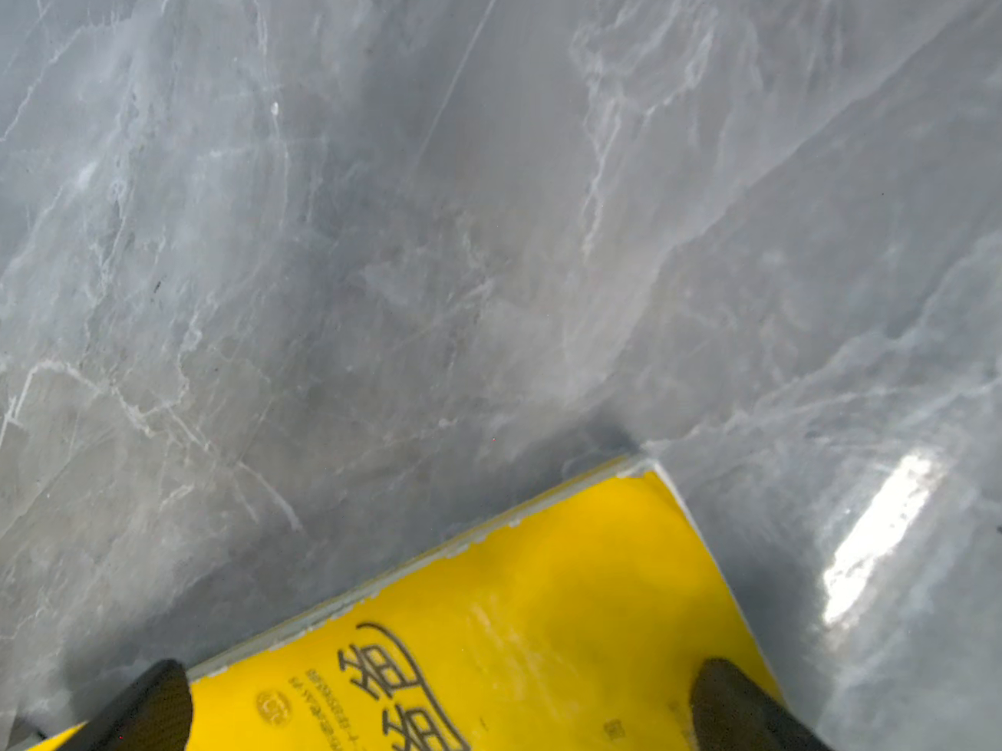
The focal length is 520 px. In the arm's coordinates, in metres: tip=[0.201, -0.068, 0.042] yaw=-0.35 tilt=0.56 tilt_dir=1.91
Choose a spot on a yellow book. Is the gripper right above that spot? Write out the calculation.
Yellow book: pixel (515, 623)
Where the gripper would land: (456, 649)
Gap right in the picture ≈ 0.012 m
Gap up in the picture ≈ 0.007 m
Picture right, in the arm's axes = (cos(yaw), sin(yaw)) = (cos(-0.35), sin(-0.35)) = (0.939, -0.343)
Picture up, in the arm's axes = (-sin(yaw), cos(yaw)) = (0.343, 0.939)
Move = gap right · picture right + gap up · picture up = 0.012 · (0.939, -0.343) + 0.007 · (0.343, 0.939) = (0.014, 0.002) m
Target = tip + move = (0.201, -0.068) + (0.014, 0.002) = (0.215, -0.066) m
Length of the move = √(0.014² + 0.002²) = 0.014 m
Lined up (within 0.02 m)? 0.014 < 0.02, so yes
